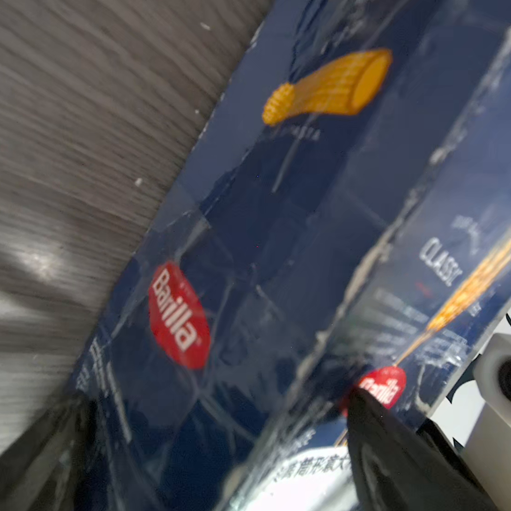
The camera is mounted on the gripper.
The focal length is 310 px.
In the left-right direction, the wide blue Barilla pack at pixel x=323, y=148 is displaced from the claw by 2.4 cm right.
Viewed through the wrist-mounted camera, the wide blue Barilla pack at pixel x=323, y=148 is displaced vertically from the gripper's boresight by 7.3 cm up.
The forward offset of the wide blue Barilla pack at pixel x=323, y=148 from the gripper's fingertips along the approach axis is 0.6 cm.
